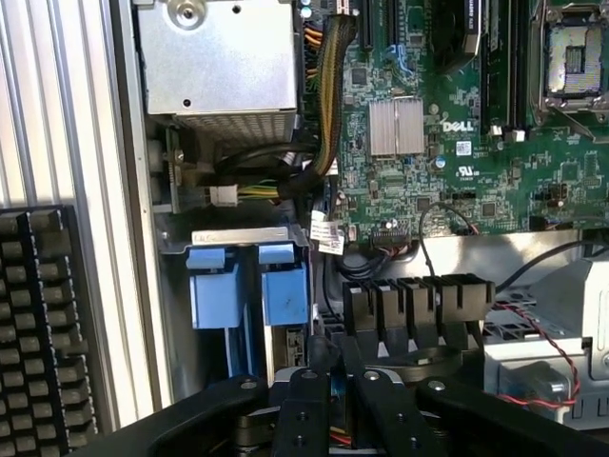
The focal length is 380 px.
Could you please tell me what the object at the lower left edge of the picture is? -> It is a black keyboard.
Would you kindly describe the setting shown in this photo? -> It shows the inside of an opened computer case, seen from above.
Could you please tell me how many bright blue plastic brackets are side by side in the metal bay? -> Two brackets.
Tell me how far it is between point (304, 48) and the point located at (284, 296). -> 190 mm
How far away from the viewer does point (207, 18) sit? -> 152 mm
